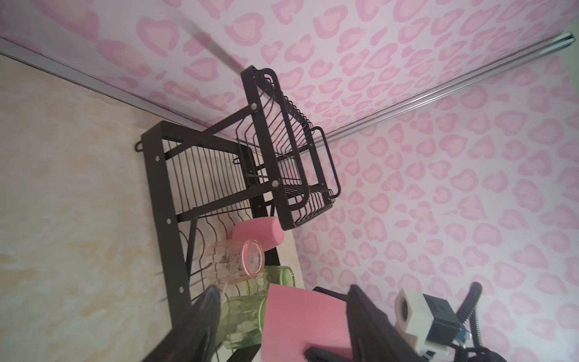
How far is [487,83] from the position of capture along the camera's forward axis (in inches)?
25.83

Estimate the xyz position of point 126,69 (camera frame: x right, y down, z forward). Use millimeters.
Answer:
(-265, -179, 346)

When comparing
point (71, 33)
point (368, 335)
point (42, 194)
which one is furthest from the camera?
point (71, 33)

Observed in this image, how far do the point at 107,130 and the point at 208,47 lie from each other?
0.207 meters

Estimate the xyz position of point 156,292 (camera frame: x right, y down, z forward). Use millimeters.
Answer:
(-197, 163, 319)

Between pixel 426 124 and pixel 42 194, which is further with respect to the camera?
pixel 426 124

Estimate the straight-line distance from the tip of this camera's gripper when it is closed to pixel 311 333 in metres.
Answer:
0.168

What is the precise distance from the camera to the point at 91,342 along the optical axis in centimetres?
24.0

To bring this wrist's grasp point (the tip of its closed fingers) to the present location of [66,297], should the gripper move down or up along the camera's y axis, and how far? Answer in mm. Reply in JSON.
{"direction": "down", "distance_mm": 75}

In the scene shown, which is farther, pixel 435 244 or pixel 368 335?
pixel 435 244

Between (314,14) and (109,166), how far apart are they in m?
0.407

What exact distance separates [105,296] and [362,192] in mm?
772

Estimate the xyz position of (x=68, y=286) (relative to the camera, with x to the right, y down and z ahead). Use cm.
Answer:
(-25.0, 11.6, 23.7)

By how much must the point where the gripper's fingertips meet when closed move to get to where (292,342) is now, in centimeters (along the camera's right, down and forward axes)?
(1.3, 11.3, 12.6)

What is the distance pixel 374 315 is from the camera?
0.236 ft

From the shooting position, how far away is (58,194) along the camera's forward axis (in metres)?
0.251

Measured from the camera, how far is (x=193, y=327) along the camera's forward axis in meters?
0.069

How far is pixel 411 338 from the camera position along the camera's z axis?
0.669 ft

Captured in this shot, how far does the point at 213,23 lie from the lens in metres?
0.316

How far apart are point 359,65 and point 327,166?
41.4 cm

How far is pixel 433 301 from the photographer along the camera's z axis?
20.9 cm

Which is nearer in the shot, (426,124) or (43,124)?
(43,124)

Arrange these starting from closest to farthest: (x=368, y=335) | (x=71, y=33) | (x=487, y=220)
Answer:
(x=368, y=335), (x=71, y=33), (x=487, y=220)

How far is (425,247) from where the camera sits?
27.59 inches

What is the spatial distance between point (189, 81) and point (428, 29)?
53.1 centimetres

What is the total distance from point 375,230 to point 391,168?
22.8 centimetres

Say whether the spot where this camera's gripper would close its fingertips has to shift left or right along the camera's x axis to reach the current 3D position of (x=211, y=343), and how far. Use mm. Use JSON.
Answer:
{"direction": "left", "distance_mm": 28}
